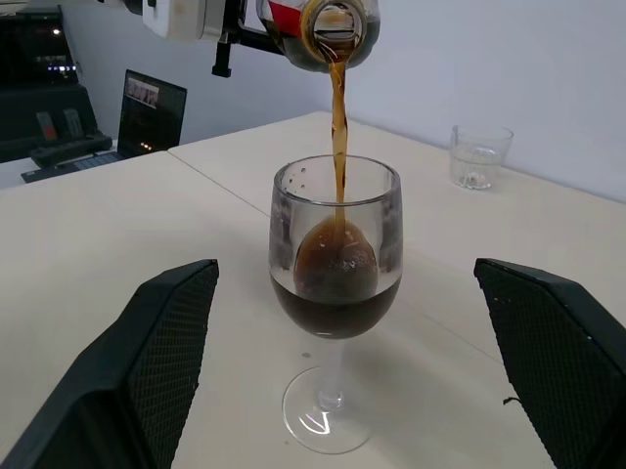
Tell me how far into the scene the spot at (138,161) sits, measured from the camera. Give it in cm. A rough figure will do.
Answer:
63 cm.
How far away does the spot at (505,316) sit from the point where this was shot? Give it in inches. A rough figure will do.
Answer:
4 in.
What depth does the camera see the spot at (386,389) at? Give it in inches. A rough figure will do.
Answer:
11 in.
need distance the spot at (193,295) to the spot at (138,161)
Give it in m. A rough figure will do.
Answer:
0.62 m.
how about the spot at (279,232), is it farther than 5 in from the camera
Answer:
Yes.
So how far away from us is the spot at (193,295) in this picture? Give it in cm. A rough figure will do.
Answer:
8 cm.
